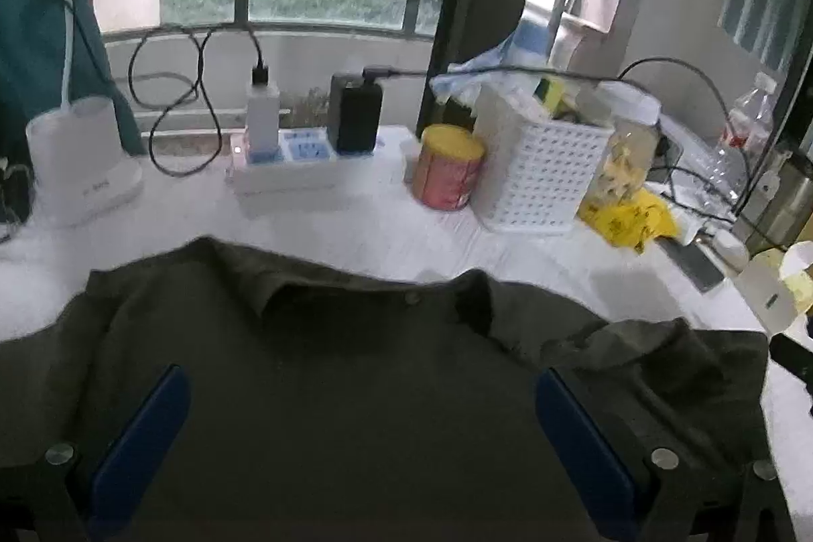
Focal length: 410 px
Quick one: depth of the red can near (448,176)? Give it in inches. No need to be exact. 14 in
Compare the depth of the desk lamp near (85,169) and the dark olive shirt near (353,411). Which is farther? the desk lamp
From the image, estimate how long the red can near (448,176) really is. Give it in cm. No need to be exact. 8 cm
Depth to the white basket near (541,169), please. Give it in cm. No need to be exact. 31 cm
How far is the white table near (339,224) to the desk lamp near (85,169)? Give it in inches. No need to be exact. 9 in
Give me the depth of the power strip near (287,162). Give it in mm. 350 mm
